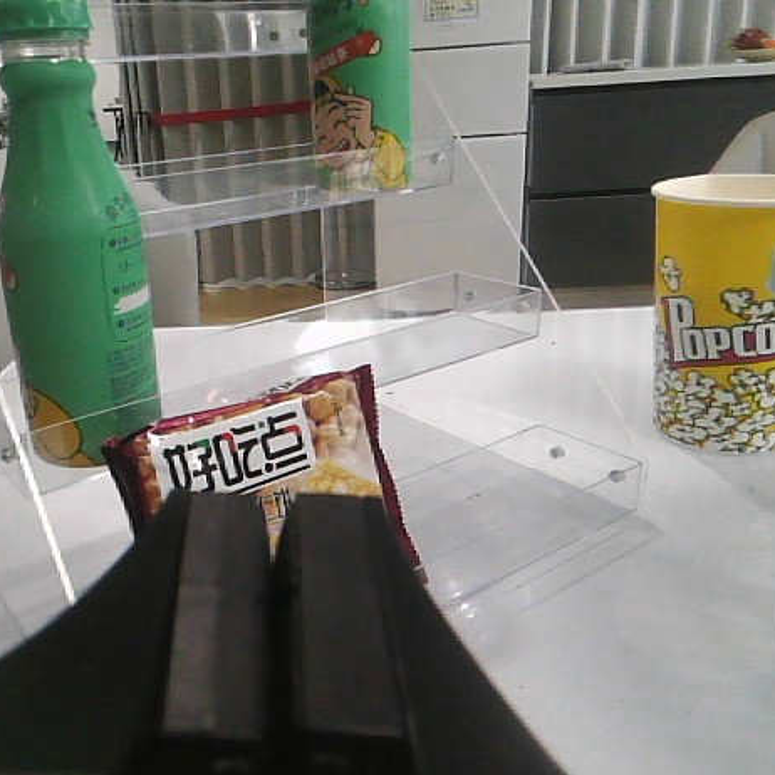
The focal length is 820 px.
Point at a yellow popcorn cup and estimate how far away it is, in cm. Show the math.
Position in the image: (732, 311)
Edges: (731, 175), (731, 453)
Size in pixels = 453 - 175 = 278 px
Physical size ≈ 19.8 cm
Depth = focal length * physical size / size in pixels = 820 * 19.8 / 278 = 58.4 cm
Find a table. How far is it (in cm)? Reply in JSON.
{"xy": [678, 671], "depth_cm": 37.8}
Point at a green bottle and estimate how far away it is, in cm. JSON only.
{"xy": [78, 252], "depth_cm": 35.5}
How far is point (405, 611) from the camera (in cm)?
8.7
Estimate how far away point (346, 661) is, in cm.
7.7
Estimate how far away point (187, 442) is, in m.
0.359
